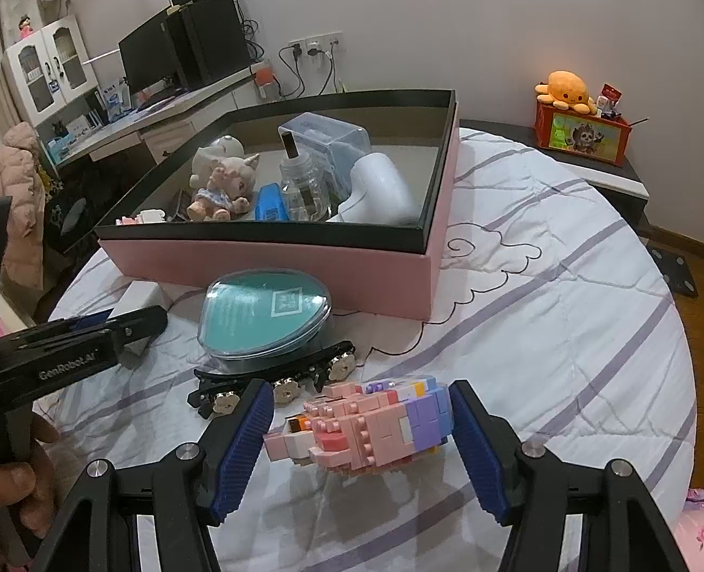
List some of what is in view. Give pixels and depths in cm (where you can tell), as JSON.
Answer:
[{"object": "monitor", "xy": [159, 59], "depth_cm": 111.6}, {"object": "pink box", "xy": [278, 262], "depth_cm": 17.4}, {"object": "black hair clip", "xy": [278, 377], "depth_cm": 15.4}, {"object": "teal-lidded clear case", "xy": [264, 311]}, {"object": "round bed", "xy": [551, 311], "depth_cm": 15.9}, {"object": "orange plush", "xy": [566, 87], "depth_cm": 72.8}]

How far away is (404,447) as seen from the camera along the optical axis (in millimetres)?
89

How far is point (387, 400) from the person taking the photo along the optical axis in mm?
93

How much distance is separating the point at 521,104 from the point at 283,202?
3.930ft

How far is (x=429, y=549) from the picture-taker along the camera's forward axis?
9.5 centimetres

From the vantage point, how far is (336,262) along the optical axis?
0.528 feet

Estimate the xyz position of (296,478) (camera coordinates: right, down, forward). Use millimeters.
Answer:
(-25, 84, 127)

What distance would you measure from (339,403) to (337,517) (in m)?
0.064

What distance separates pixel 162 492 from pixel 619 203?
3.854 ft

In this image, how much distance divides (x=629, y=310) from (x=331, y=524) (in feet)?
0.646

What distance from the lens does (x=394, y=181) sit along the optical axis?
17.3 cm

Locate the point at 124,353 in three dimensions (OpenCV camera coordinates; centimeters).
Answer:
(-16.3, 4.6, 19.4)

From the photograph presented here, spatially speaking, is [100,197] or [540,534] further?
[100,197]

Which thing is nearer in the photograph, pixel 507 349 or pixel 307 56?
pixel 507 349

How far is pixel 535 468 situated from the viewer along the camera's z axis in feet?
0.199

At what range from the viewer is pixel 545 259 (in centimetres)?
18.4

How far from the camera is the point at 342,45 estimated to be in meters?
1.066

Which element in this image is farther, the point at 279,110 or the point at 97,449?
the point at 279,110
